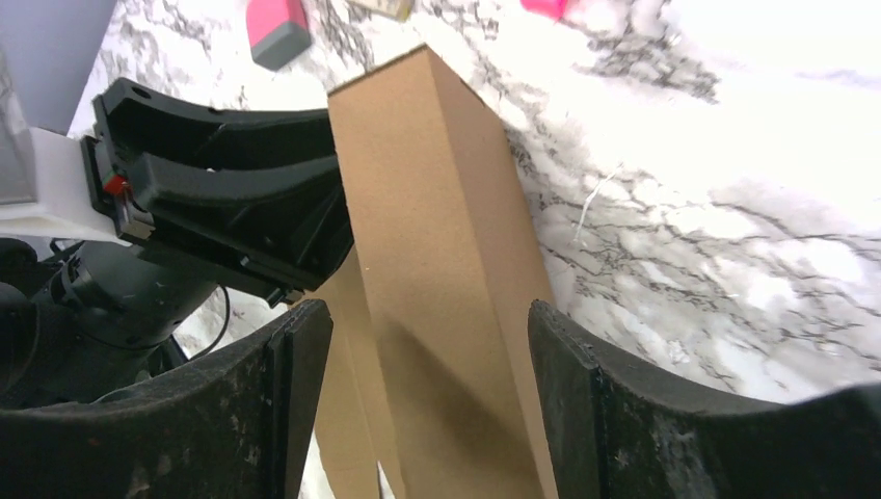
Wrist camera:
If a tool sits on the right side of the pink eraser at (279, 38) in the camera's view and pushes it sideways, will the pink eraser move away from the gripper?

yes

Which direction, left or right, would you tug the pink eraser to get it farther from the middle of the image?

left

